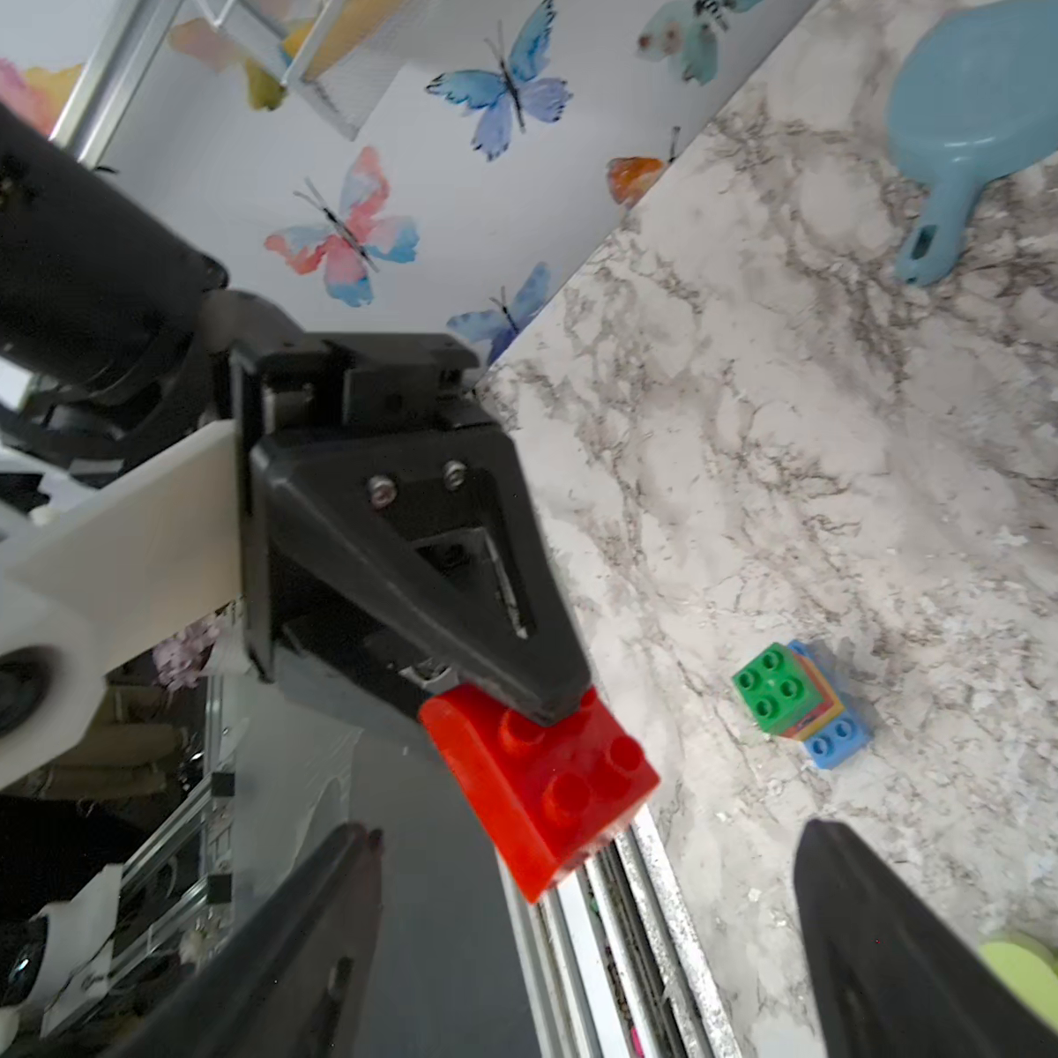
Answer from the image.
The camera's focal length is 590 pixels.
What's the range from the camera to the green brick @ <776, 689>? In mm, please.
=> 305 mm
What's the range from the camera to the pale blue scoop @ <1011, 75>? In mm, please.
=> 386 mm
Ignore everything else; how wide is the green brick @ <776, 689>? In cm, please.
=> 3.4 cm
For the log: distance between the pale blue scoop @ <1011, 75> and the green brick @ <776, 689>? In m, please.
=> 0.405 m
